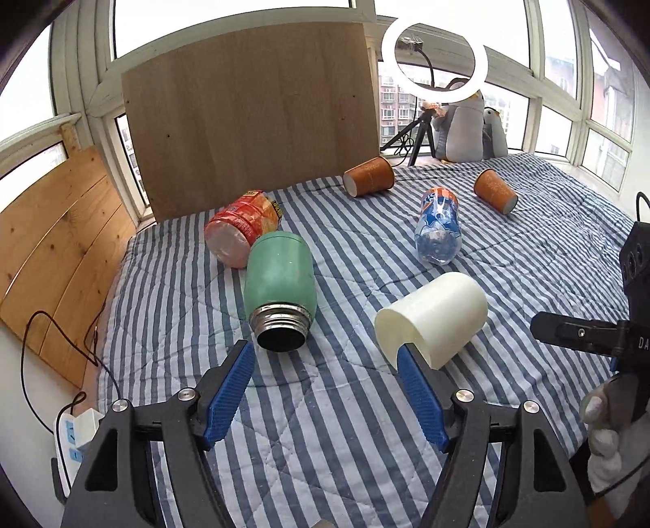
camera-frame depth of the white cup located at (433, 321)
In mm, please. 183 mm
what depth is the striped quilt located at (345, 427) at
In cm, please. 19.1 cm
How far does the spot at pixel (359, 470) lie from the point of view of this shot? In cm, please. 16.0 cm
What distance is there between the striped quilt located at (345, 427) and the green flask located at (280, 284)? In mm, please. 143 mm
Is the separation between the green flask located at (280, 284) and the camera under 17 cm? no
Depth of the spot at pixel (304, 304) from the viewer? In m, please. 0.232 m
